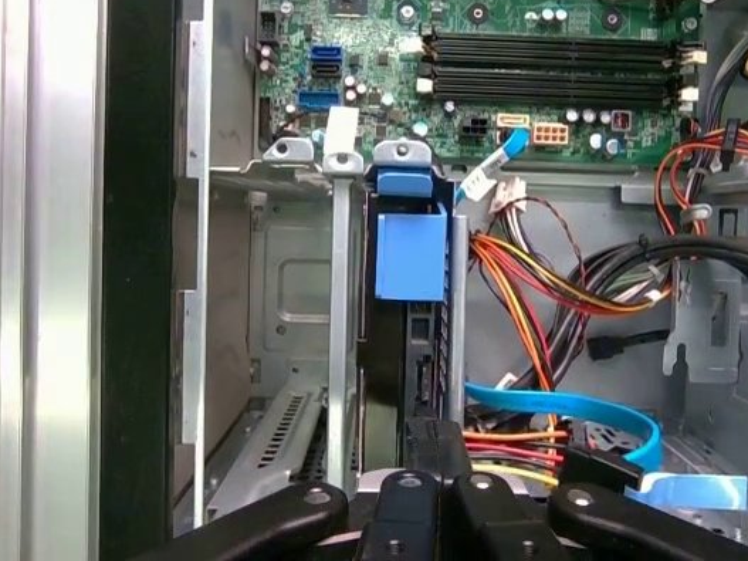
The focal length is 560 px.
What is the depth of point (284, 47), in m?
0.311
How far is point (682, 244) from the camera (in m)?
0.268
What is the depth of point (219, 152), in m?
0.255
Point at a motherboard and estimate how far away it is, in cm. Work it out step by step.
Location: (436, 6)
Endpoints: (260, 23), (700, 23)
Apparent size = 700 - 260 = 440 px
True size ≈ 24.5 cm
Distance from the camera = focal length × true size / apparent size = 560 × 24.5 / 440 = 31.2 cm
